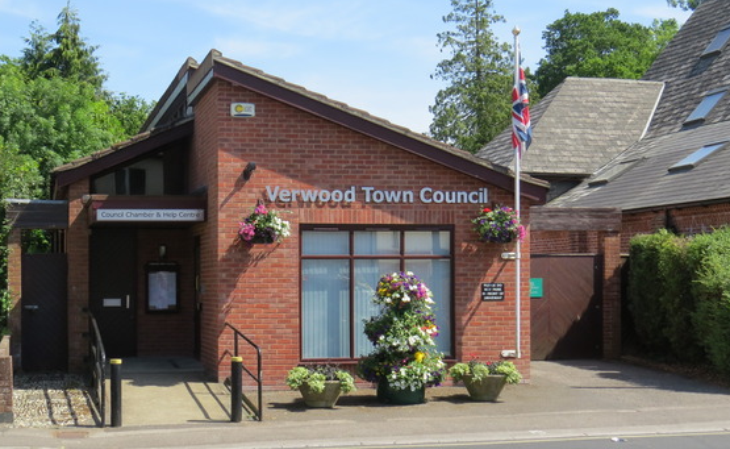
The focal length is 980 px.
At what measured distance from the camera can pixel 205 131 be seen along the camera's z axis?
16223 millimetres

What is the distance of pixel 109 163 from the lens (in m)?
16.7

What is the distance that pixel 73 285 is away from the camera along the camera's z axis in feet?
54.4

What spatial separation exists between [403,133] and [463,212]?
1.62m

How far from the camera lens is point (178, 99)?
19720 millimetres

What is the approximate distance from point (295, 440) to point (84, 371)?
6430 mm

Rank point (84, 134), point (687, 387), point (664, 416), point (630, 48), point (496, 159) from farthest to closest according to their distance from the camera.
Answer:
point (630, 48) → point (84, 134) → point (496, 159) → point (687, 387) → point (664, 416)

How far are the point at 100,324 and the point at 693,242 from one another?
10636mm

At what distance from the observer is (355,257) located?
51.0 feet

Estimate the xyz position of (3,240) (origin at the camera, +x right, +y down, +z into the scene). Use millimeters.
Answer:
(-7812, 341, 21038)

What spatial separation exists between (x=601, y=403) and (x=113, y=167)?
9065 millimetres

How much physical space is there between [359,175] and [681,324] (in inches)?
263

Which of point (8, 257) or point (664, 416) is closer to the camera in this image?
point (664, 416)

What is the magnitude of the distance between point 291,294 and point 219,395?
1.96 meters

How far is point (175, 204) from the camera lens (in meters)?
15.6

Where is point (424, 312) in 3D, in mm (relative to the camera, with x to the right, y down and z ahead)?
(852, 1268, 14132)

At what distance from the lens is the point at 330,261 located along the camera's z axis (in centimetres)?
1552

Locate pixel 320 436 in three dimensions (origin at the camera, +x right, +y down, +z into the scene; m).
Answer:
(-0.53, 2.52, 11.67)

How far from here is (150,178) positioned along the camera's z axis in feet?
59.1

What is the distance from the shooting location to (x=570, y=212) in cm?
1958

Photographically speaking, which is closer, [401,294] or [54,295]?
[401,294]

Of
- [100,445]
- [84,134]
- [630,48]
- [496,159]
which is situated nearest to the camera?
[100,445]
